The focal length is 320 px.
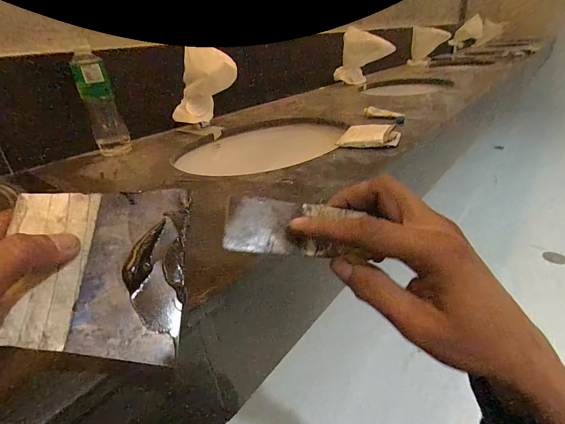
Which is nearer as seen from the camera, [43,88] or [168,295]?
[168,295]

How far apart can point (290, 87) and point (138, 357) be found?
52.54 inches

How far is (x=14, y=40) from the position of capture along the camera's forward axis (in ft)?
1.925

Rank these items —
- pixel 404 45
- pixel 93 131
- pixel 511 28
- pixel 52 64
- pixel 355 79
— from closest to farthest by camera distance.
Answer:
pixel 52 64
pixel 93 131
pixel 355 79
pixel 404 45
pixel 511 28

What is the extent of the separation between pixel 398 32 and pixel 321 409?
6.125 ft

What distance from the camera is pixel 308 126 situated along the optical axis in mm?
787

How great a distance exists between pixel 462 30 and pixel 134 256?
2.686 meters

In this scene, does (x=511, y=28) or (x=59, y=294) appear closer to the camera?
(x=59, y=294)

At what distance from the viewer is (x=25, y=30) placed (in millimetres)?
596

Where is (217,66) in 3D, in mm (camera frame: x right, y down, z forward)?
(-133, -301, 654)

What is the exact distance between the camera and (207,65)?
65.6 cm

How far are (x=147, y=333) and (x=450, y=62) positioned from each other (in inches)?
102.41

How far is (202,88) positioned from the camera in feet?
2.328

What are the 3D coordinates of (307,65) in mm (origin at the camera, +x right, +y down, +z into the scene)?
(107, -605, 1307)

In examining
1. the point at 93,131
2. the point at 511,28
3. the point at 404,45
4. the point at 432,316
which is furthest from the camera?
the point at 511,28

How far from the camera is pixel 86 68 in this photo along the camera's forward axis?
1.944 feet

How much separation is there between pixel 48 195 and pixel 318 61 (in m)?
1.288

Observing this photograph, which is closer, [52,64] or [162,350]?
[162,350]

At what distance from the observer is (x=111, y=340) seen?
17.5 cm

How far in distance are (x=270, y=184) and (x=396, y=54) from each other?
1722 mm

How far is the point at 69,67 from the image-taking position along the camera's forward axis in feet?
1.956

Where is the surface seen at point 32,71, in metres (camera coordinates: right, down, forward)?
(-0.452, -0.256, 0.581)

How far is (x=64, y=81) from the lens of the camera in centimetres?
60.6
